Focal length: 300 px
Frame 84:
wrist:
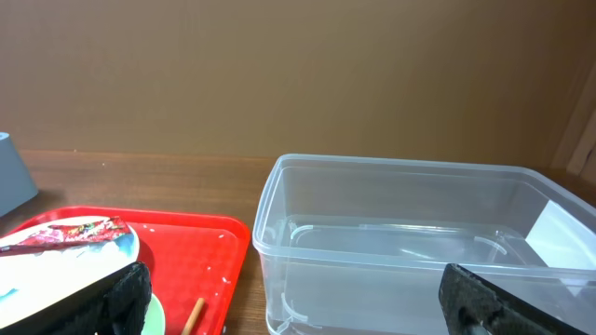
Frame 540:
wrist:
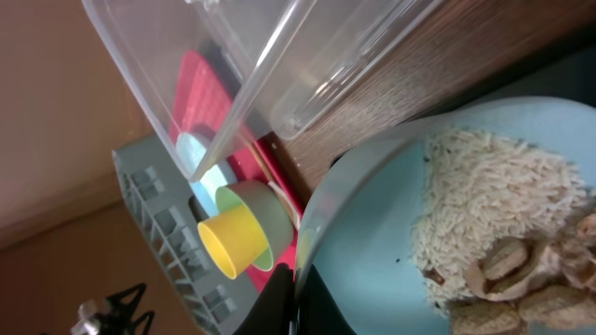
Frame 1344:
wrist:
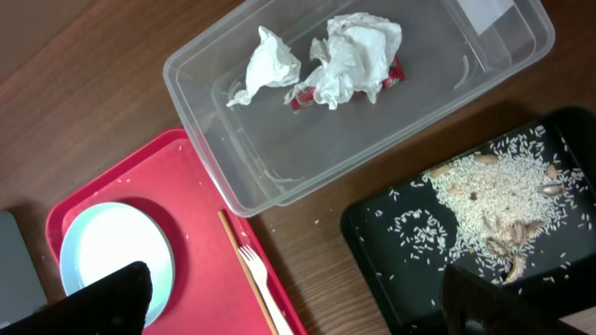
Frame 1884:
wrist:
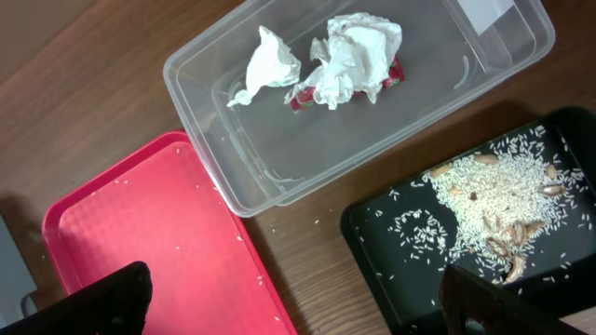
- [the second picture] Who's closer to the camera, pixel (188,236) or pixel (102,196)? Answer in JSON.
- {"result": "pixel (188,236)"}
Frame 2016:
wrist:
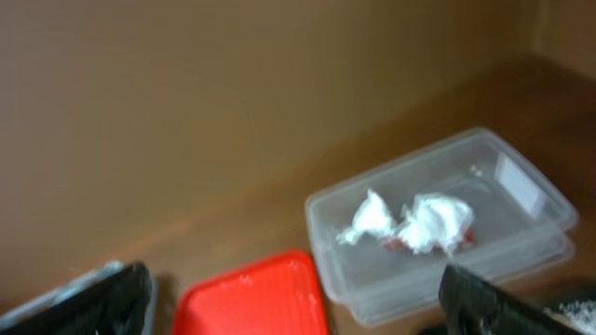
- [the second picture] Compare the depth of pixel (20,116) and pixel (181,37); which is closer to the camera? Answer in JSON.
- {"result": "pixel (181,37)"}
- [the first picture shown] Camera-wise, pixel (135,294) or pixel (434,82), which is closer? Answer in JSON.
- {"result": "pixel (135,294)"}
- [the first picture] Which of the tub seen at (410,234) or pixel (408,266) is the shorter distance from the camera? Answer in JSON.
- {"result": "pixel (408,266)"}
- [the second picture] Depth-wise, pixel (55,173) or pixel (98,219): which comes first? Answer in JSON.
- {"result": "pixel (55,173)"}
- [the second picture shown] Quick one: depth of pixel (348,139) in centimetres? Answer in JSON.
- {"result_cm": 23.9}
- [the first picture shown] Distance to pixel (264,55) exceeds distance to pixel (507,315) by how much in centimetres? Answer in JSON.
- {"result_cm": 48.1}
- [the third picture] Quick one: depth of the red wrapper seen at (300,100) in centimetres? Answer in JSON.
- {"result_cm": 35.7}
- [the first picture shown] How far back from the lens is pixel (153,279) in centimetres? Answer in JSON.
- {"result_cm": 32.7}
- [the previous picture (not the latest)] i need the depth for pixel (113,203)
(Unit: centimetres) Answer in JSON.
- {"result_cm": 44.0}
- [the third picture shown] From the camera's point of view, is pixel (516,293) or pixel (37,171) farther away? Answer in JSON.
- {"result": "pixel (37,171)"}
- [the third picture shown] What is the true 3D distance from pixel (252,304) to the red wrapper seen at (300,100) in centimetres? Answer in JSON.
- {"result_cm": 27.0}
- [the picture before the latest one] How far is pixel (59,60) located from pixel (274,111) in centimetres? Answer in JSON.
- {"result_cm": 35.9}
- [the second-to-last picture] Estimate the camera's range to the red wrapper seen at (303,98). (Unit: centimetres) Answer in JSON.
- {"result_cm": 35.5}
